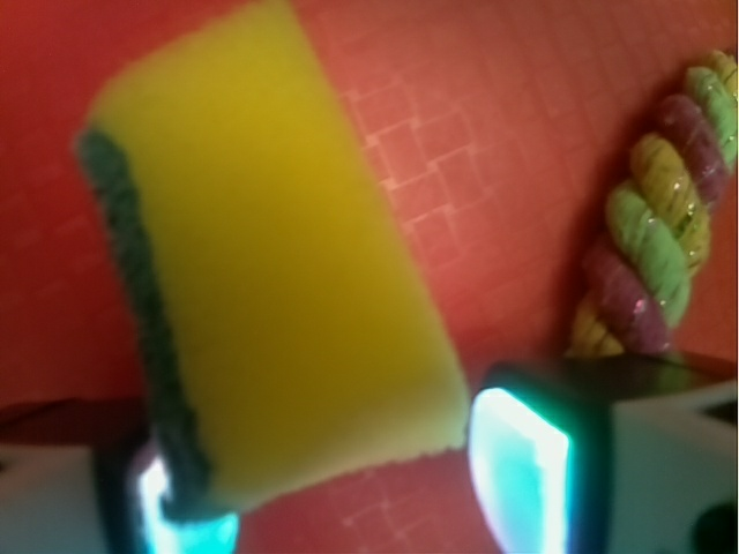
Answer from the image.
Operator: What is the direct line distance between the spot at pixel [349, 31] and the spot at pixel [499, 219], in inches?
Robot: Approximately 1.7in.
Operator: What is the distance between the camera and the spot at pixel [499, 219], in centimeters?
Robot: Approximately 7.0cm.
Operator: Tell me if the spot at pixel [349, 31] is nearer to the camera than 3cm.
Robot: No.
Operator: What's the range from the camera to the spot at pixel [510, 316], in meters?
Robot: Approximately 0.071m.
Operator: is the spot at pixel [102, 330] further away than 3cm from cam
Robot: Yes.
